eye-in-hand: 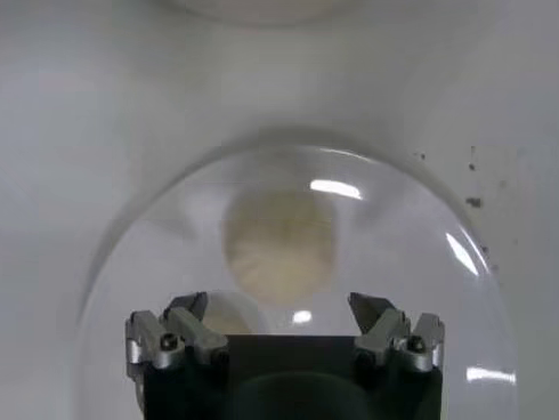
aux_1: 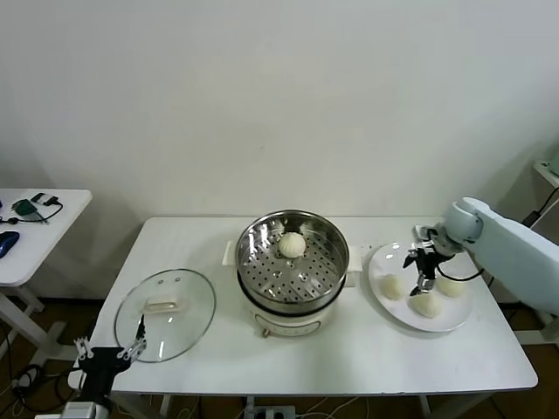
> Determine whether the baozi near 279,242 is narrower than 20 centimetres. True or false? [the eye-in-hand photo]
True.
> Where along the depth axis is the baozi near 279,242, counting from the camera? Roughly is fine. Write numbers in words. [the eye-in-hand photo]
Twenty-seven centimetres.
